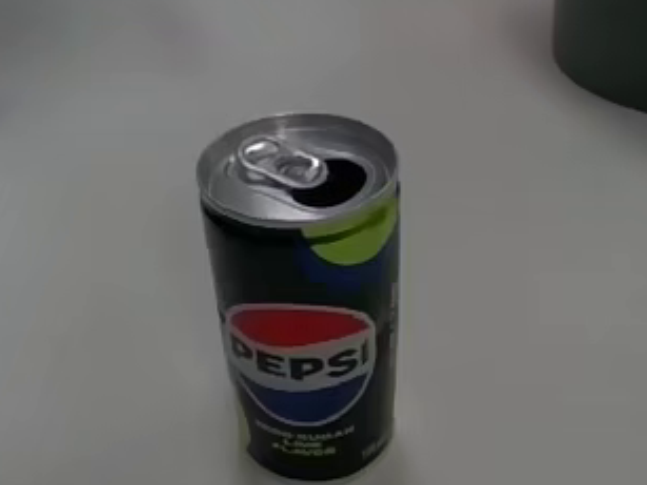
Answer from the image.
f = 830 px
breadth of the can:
5.0 centimetres.
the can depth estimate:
20.7 centimetres.
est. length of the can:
10.9 centimetres.
